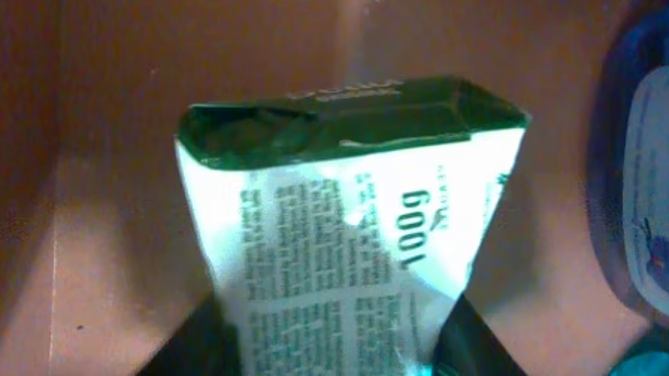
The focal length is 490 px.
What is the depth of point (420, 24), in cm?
12.4
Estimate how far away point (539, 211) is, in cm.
13.4
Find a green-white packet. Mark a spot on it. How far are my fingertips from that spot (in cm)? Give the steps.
Where the fingertips would meet: at (309, 305), depth ≈ 9.5 cm
Green-white packet: at (342, 179), depth ≈ 6.3 cm
Ahead = object depth - fingertip depth = 6.3 - 9.5 = -3.2 cm
Right of the fingertips ≈ 0.4 cm
Down from the fingertips ≈ -2.8 cm
Distance = sqrt(ahead^2 + right^2 + down^2) = sqrt((-3.2)^2 + 0.4^2 + (-2.8)^2) = 4.3 cm
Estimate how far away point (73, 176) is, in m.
0.121
